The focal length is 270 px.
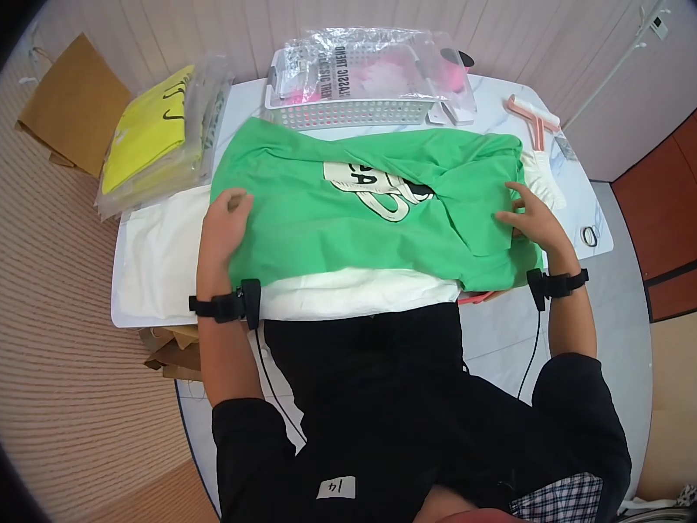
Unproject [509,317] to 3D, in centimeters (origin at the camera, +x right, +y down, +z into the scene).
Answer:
(75.4, 27.0, 108.8)

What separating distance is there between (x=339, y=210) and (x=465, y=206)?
217 millimetres

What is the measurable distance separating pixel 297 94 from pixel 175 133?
279mm

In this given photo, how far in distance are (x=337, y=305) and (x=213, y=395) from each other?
0.219 m

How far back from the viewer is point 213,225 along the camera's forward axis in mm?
327

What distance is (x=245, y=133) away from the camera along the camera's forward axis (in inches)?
18.80

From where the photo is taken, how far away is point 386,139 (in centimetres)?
47.3

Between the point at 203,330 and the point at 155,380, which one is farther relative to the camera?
the point at 155,380

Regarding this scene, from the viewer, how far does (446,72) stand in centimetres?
46.6

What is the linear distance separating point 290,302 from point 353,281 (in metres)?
0.098

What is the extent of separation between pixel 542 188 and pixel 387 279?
0.396 metres

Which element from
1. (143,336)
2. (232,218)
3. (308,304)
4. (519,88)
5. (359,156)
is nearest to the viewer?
(232,218)

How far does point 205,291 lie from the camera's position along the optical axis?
0.990 ft

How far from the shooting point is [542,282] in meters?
0.354

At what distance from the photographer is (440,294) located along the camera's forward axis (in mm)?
386

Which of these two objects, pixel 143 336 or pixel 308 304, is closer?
pixel 308 304

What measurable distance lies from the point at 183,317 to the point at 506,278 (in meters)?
0.542

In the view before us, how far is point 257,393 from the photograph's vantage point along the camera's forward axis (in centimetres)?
33.1

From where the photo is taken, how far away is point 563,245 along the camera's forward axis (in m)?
0.311

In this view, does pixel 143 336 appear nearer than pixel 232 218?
No

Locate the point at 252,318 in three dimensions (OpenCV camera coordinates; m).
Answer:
(-0.135, 0.080, 0.355)

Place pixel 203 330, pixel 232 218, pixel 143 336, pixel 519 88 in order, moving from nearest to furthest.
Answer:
pixel 203 330 → pixel 232 218 → pixel 519 88 → pixel 143 336

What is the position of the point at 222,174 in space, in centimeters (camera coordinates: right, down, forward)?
(-23.8, -16.1, 44.8)
